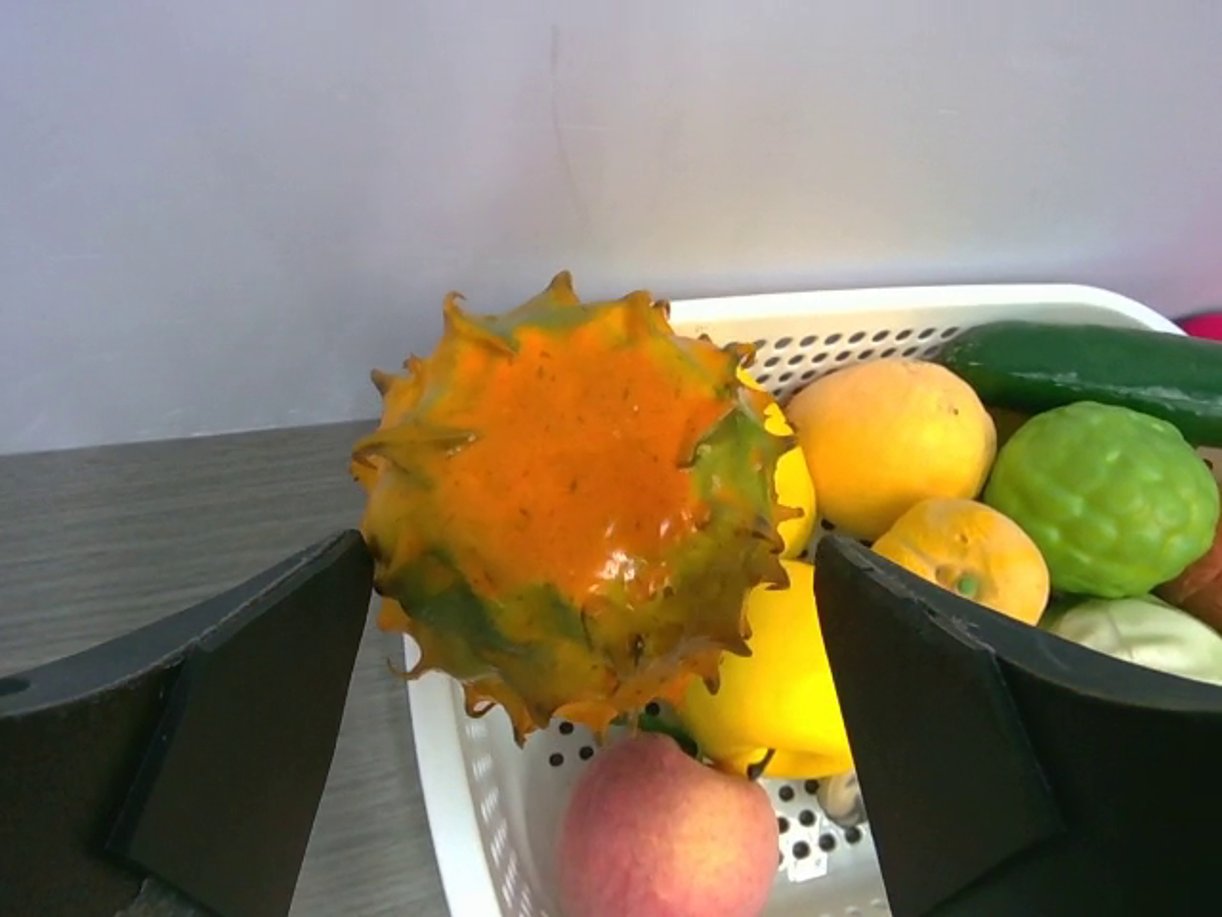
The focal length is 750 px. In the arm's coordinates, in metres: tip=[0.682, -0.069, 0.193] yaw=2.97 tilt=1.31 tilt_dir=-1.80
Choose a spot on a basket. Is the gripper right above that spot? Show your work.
Basket: pixel (493, 793)
Where the gripper would land: (595, 554)
Error right in the image ≈ -0.009 m
Error up in the image ≈ -0.042 m
Image right, in the arm's axes = (cos(yaw), sin(yaw)) = (cos(2.97), sin(2.97)) = (-0.985, 0.171)
Image up, in the arm's axes = (-sin(yaw), cos(yaw)) = (-0.171, -0.985)
Move = error right · image right + error up · image up = -0.009 · (-0.985, 0.171) + (-0.042) · (-0.171, -0.985) = (0.016, 0.040) m
Goal = tip + move = (0.682, -0.069) + (0.016, 0.040) = (0.698, -0.029) m
Length of the move = √(0.016² + 0.040²) = 0.043 m
Lined up (within 0.02 m)? 0.043 ≥ 0.02, so no
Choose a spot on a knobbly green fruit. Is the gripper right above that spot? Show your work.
Knobbly green fruit: pixel (1104, 486)
Where the gripper would land: (595, 554)
Error right in the image ≈ 0.191 m
Error up in the image ≈ 0.054 m
Image right, in the arm's axes = (cos(yaw), sin(yaw)) = (cos(2.97), sin(2.97)) = (-0.985, 0.171)
Image up, in the arm's axes = (-sin(yaw), cos(yaw)) = (-0.171, -0.985)
Move = error right · image right + error up · image up = 0.191 · (-0.985, 0.171) + 0.054 · (-0.171, -0.985) = (-0.197, -0.021) m
Goal = tip + move = (0.682, -0.069) + (-0.197, -0.021) = (0.485, -0.090) m
Length of the move = √((-0.197)² + (-0.021)²) = 0.198 m
Lined up (within 0.02 m)? 0.198 ≥ 0.02, so no
